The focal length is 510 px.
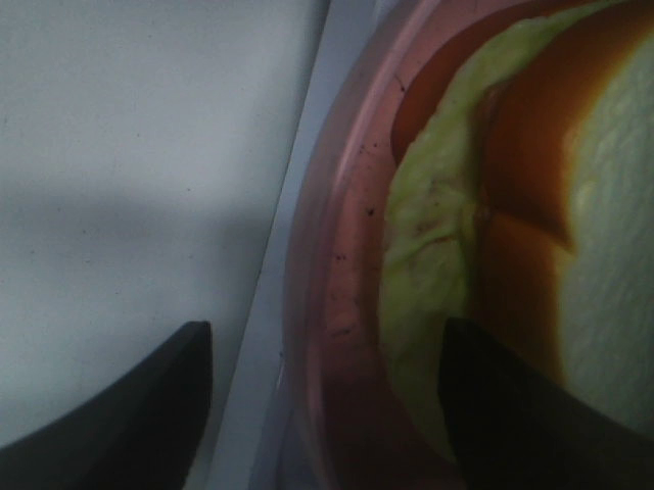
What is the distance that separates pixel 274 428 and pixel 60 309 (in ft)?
0.254

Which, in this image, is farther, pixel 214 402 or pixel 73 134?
pixel 214 402

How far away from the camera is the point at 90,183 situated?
0.528 ft

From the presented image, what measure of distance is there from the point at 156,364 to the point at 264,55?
0.121 meters

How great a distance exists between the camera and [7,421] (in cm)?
16.3

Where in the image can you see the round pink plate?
(347, 265)

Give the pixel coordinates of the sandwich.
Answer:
[572,204]

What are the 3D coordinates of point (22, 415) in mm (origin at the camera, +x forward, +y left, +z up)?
(165, 97, -61)

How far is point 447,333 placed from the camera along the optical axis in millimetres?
117

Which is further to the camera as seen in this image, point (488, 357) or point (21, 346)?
point (21, 346)

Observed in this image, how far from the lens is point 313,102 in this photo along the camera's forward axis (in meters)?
0.165

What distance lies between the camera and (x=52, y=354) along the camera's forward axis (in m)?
0.166

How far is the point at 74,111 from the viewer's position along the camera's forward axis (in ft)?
0.507

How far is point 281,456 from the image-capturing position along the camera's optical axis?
0.162 meters

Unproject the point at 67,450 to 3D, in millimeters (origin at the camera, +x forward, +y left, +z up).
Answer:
(68, 34, -30)

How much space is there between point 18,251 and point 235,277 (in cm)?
7.0

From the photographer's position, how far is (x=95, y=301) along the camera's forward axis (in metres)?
0.168

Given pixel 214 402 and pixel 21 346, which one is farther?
pixel 214 402

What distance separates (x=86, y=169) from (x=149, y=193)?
2.0cm
